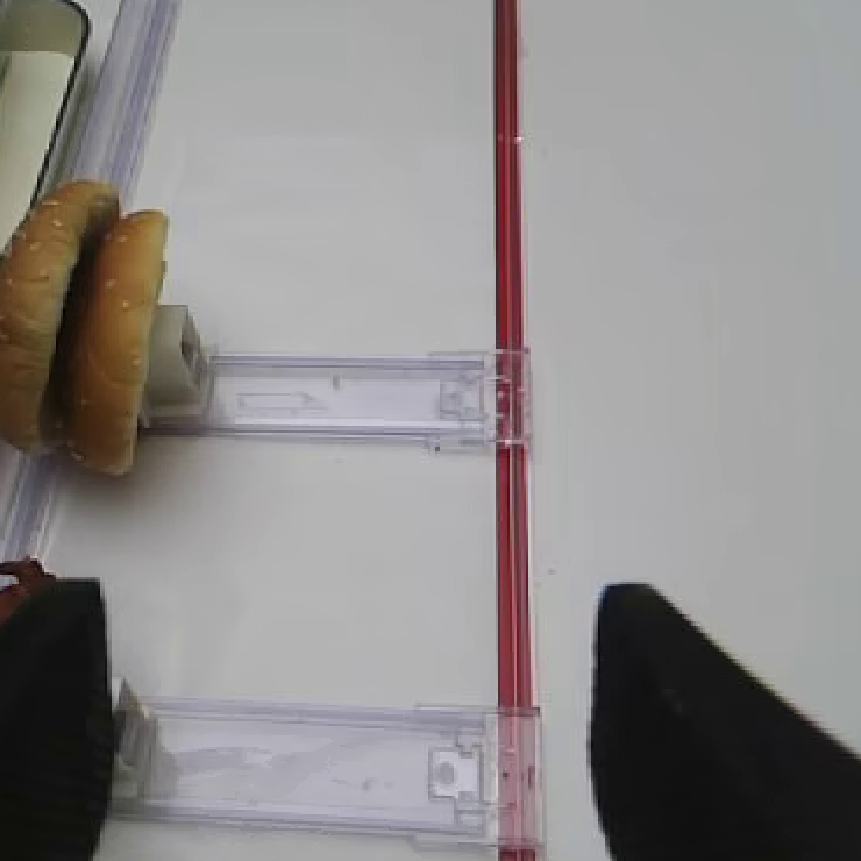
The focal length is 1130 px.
approach-axis distance from the fingertips to the sesame bun at 50,252:
22.6 cm
gripper lateral delta to the red strip:
5.2 cm to the right
L/R of the sesame bun at 50,252 w.r.t. gripper:
left
depth at the red strip:
35.3 cm
